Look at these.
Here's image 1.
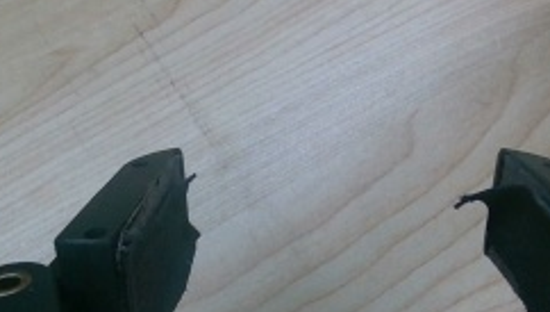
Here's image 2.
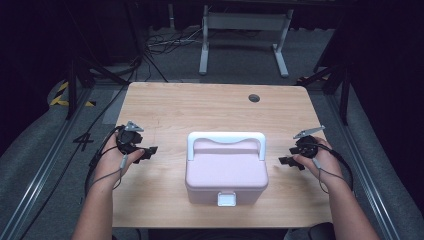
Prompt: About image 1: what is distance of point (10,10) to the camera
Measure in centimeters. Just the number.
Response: 21.1

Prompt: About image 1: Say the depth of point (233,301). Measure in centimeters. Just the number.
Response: 16.0

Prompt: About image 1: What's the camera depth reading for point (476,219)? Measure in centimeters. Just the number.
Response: 16.9

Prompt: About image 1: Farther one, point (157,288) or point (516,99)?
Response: point (516,99)

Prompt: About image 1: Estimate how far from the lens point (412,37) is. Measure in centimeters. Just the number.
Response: 20.1

